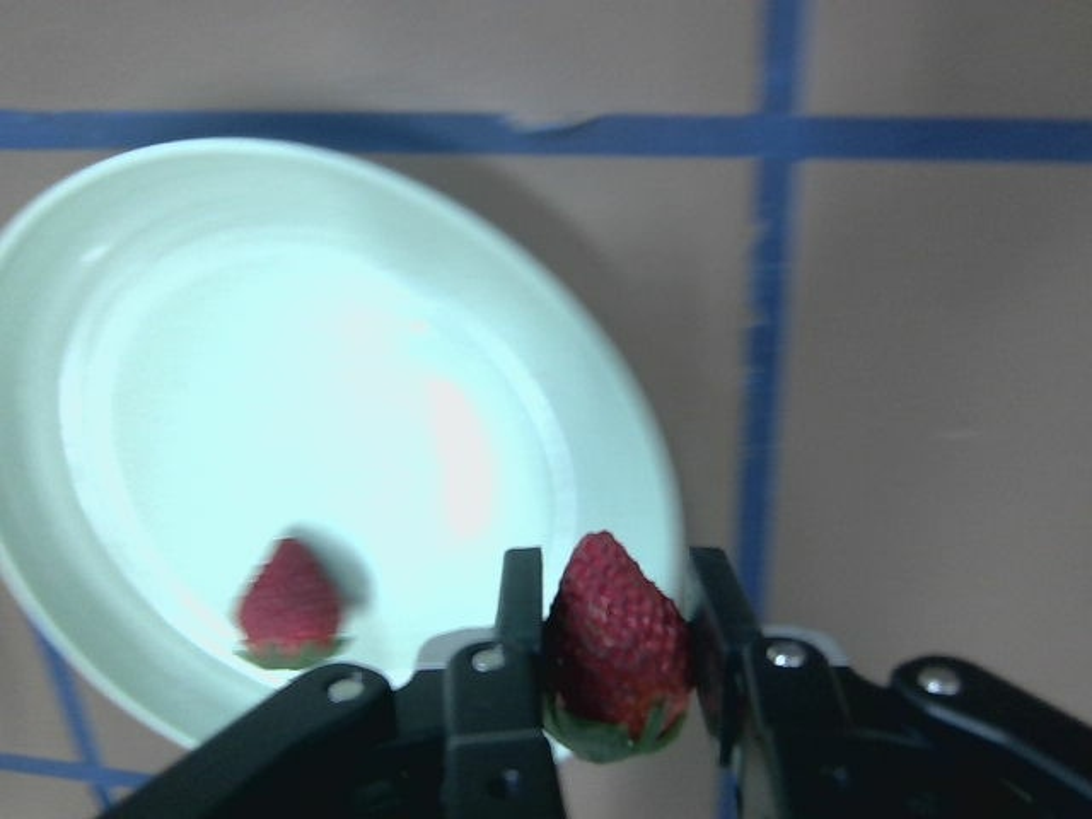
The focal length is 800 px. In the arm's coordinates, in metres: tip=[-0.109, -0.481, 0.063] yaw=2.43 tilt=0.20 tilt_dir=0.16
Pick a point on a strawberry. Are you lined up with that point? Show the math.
Strawberry: at (611, 638)
Going straight down, the gripper lands at: (617, 600)
Error right in the picture ≈ 0.001 m
Error up in the picture ≈ 0.007 m (measured in the arm's xy plane; from this camera angle, the point appears below the landing spot)
Picture right, in the arm's axes = (cos(yaw), sin(yaw)) = (cos(2.43), sin(2.43)) = (-0.757, 0.653)
Picture up, in the arm's axes = (-sin(yaw), cos(yaw)) = (-0.653, -0.757)
Move = error right · picture right + error up · picture up = 0.001 · (-0.757, 0.653) + 0.007 · (-0.653, -0.757) = (-0.005, -0.005) m
Goal = tip + move = (-0.109, -0.481) + (-0.005, -0.005) = (-0.114, -0.486) m
Distance to move = √((-0.005)² + (-0.005)²) = 0.007 m
Lined up (within 0.02 m)? 0.007 < 0.02, so yes
